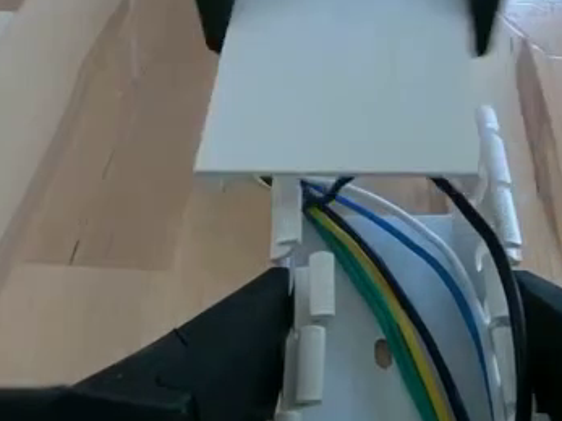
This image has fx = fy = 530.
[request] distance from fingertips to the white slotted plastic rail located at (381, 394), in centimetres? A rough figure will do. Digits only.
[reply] 3
